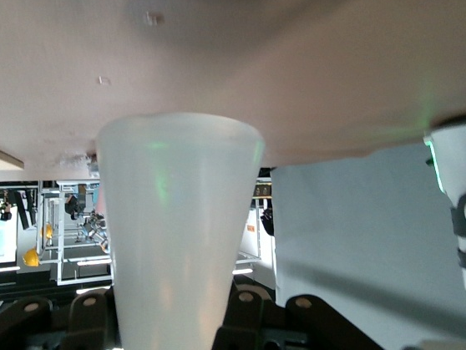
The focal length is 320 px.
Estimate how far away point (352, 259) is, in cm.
160.7
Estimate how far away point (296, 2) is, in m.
0.145
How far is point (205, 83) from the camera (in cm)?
25.6
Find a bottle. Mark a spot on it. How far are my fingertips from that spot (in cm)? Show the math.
Where the fingertips would meet: pixel (179, 268), depth ≈ 16.4 cm
Bottle: pixel (179, 225), depth ≈ 11.1 cm
Ahead = object depth - fingertip depth = 11.1 - 16.4 = -5.3 cm
Right of the fingertips ≈ 0.3 cm
Down from the fingertips ≈ -3.4 cm
Distance = √(ahead² + right² + down²) = √((-5.3)² + 0.3² + (-3.4)²) = 6.3 cm
